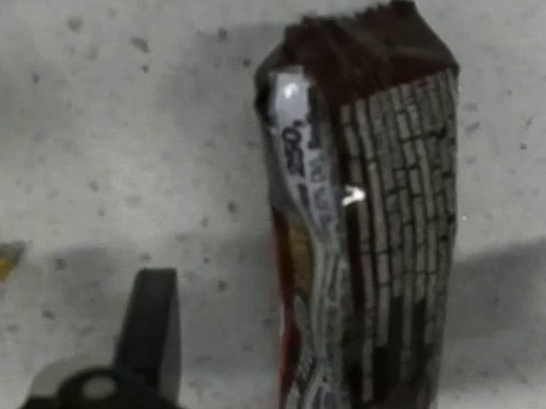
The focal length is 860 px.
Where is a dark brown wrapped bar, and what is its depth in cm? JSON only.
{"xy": [365, 234], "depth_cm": 14.2}
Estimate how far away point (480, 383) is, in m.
0.20
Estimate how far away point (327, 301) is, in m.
0.15
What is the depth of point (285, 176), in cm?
14.5
